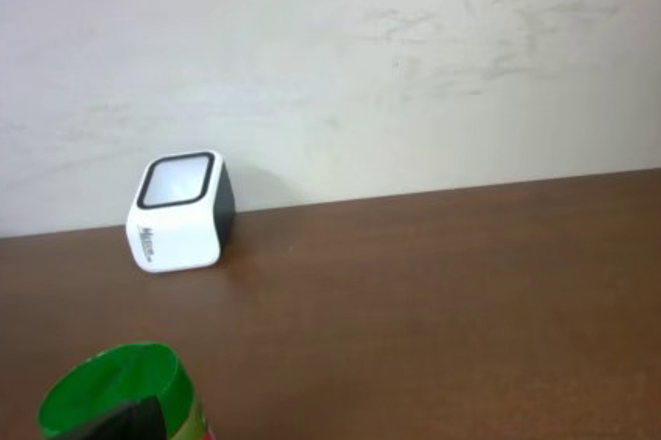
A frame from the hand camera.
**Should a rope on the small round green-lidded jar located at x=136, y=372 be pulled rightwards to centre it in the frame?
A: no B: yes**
B: yes

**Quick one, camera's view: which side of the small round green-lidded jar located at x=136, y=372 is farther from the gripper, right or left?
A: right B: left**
B: left

